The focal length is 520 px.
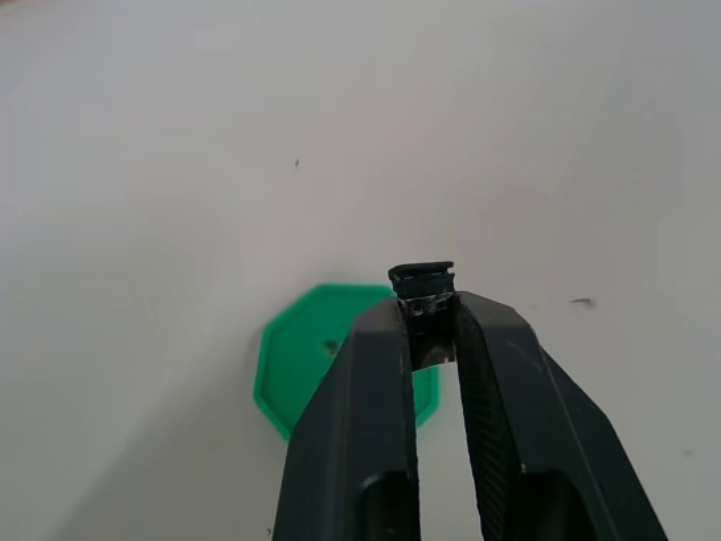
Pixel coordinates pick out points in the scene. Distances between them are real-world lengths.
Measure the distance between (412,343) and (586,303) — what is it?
2.81 inches

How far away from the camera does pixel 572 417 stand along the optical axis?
64 millimetres

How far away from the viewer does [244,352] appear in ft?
0.468

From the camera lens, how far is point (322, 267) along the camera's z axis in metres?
0.154

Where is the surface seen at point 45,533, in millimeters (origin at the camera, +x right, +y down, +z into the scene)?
(-73, 61, 124)

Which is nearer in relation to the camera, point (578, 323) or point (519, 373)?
point (519, 373)

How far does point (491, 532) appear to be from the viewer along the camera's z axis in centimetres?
6.9

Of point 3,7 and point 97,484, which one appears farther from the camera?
point 3,7

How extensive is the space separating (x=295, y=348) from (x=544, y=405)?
0.281 feet

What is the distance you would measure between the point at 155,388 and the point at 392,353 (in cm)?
9.2

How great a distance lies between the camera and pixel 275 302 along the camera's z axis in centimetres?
15.0

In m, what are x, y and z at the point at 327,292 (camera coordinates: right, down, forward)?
(-0.009, 0.006, 0.148)

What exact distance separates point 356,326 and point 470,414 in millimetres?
23

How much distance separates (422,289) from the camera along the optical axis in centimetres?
9.9

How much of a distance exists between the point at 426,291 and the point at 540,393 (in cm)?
3.6

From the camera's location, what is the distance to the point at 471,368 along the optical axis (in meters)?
0.084

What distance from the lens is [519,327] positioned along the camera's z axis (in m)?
0.077

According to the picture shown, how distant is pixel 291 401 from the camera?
133 mm

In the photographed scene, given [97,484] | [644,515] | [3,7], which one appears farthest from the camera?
[3,7]

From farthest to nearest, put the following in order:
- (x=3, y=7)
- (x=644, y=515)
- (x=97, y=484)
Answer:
(x=3, y=7)
(x=97, y=484)
(x=644, y=515)

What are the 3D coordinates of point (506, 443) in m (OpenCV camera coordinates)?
(0.018, 0.021, 0.063)
